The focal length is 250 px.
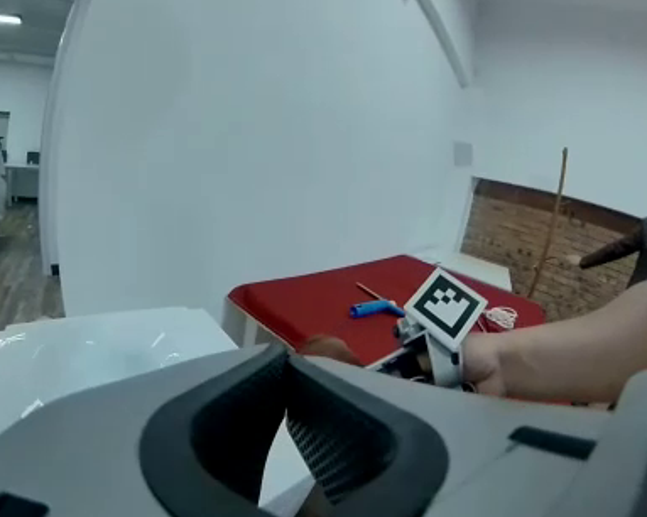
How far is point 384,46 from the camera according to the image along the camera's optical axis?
0.800m

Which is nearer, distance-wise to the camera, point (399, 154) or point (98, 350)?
point (98, 350)

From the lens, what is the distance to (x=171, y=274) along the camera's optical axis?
1.594 ft

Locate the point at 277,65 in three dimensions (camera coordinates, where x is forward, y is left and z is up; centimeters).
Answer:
(50.6, 9.6, 46.3)

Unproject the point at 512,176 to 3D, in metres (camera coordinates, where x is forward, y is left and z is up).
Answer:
(1.732, -1.481, 0.593)

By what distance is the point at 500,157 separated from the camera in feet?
5.765

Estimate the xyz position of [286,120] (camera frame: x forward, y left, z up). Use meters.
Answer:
(0.585, 0.087, 0.348)

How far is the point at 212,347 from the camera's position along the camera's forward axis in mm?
277

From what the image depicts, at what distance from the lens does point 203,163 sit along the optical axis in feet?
1.511

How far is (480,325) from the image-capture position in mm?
739

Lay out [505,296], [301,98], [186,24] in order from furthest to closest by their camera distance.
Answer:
[505,296] → [301,98] → [186,24]

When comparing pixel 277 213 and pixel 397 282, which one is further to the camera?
pixel 397 282

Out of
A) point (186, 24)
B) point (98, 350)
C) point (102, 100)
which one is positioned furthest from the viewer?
point (186, 24)

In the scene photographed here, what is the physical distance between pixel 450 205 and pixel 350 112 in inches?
58.08

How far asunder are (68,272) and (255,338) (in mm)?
467

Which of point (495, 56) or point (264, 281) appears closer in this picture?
point (264, 281)

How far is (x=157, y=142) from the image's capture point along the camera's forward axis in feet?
1.231

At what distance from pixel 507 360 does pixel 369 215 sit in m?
0.874

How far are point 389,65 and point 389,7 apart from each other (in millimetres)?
255

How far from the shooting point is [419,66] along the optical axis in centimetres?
106.0

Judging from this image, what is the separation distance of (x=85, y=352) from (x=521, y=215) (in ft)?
8.185

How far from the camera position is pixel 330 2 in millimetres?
546

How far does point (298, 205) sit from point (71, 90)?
58.7cm
